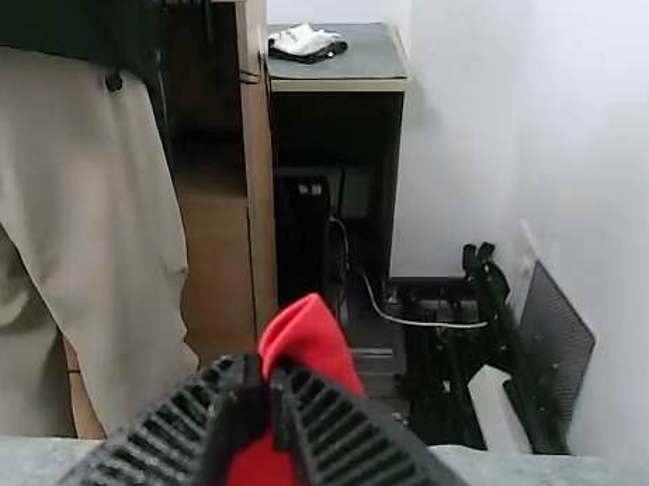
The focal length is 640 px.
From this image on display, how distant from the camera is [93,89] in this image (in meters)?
0.587

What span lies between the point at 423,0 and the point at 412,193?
0.335 m

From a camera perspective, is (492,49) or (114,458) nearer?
(114,458)

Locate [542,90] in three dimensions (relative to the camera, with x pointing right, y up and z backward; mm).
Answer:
(316, 221, -943)

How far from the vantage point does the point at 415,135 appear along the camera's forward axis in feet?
3.719

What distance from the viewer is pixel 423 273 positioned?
1.289 metres

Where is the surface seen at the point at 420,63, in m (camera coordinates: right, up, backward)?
(0.160, 0.299, -1.078)

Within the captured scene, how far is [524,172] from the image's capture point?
40.90 inches

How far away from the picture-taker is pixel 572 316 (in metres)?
0.903

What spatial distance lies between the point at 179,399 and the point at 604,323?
0.822 metres

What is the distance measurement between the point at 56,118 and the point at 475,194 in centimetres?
80.7

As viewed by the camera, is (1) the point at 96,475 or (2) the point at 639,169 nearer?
(1) the point at 96,475

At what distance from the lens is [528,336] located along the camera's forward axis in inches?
42.01

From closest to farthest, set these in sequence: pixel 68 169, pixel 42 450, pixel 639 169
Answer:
pixel 42 450
pixel 68 169
pixel 639 169

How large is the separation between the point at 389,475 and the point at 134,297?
0.643m

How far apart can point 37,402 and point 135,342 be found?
0.598 ft

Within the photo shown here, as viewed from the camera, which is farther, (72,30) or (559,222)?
(559,222)

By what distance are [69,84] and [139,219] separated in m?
0.161

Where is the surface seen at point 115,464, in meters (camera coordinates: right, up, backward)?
(-0.030, -0.032, -0.092)

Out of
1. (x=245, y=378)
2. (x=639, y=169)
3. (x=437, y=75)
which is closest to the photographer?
(x=245, y=378)

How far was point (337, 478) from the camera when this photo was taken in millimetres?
93

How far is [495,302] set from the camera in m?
1.138

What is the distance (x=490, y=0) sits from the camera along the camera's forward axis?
3.292ft
